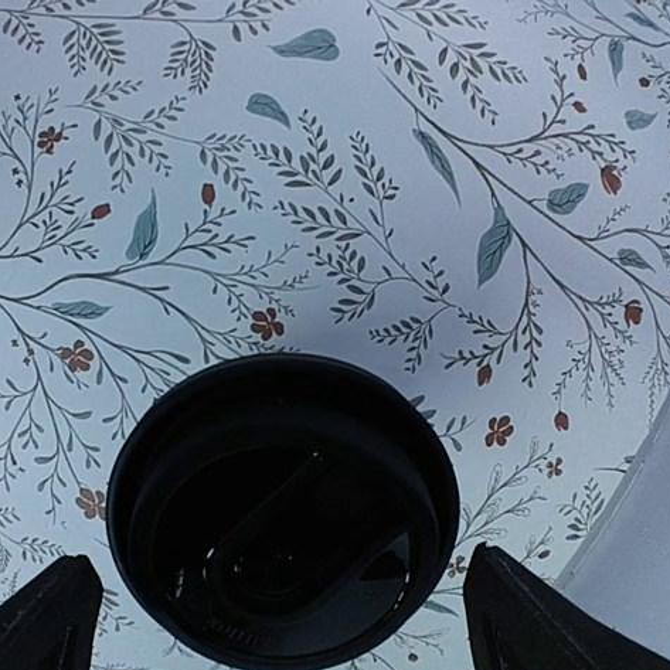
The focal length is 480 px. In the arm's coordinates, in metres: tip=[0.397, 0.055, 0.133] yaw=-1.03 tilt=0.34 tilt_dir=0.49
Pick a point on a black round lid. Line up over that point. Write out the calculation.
Black round lid: pixel (284, 512)
Where the gripper would land: (278, 566)
Offset right in the image ≈ 0.002 m
Offset up in the image ≈ 0.014 m
Image right, in the arm's axes = (cos(yaw), sin(yaw)) = (cos(-1.03), sin(-1.03)) = (0.515, -0.857)
Image up, in the arm's axes = (-sin(yaw), cos(yaw)) = (0.857, 0.515)
Move = offset right * image right + offset up * image up = 0.002 * (0.515, -0.857) + 0.014 * (0.857, 0.515) = (0.013, 0.005) m
Target = tip + move = (0.397, 0.055) + (0.013, 0.005) = (0.410, 0.060) m
Length of the move = sqrt(0.013^2 + 0.005^2) = 0.014 m
Lined up before moving (within 0.02 m)? 0.014 < 0.02, so yes
